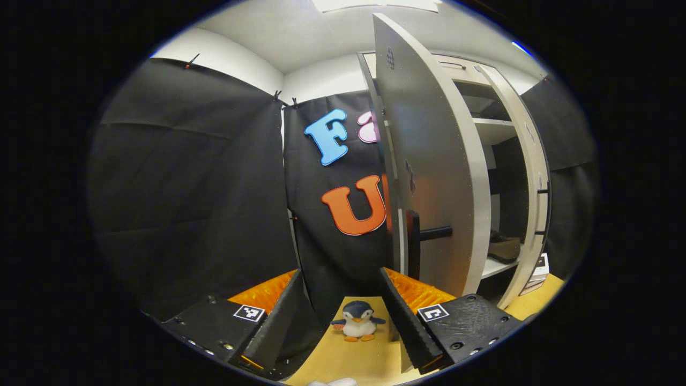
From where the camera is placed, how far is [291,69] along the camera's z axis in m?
1.404

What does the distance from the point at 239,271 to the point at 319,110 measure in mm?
1157

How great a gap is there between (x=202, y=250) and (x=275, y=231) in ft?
1.484

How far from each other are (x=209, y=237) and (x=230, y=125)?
0.577m

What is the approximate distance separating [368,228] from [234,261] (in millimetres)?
750

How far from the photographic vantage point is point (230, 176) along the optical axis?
64.5cm

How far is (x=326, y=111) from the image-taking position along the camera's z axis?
99.5 centimetres

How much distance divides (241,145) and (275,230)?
0.546 m

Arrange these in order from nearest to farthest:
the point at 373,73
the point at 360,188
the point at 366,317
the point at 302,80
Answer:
the point at 373,73 < the point at 366,317 < the point at 360,188 < the point at 302,80

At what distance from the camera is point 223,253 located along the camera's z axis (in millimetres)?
563

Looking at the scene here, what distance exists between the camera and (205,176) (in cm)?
52.2

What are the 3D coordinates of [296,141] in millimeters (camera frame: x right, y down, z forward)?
(-302, -396, 1027)

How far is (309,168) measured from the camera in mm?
1025

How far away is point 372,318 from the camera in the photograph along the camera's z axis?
524mm

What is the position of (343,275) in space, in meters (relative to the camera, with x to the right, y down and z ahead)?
(0.006, 0.593, 1.011)

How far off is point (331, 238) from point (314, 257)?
7.66 inches

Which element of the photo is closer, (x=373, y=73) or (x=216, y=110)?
(x=373, y=73)

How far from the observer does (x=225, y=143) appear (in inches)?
23.97

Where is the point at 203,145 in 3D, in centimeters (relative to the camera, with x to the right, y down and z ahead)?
(-56.7, -23.1, 49.9)

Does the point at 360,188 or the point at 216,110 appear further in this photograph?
the point at 360,188

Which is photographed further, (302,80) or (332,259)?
(302,80)

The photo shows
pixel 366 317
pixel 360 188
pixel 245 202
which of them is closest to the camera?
pixel 366 317

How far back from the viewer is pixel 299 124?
1031 mm
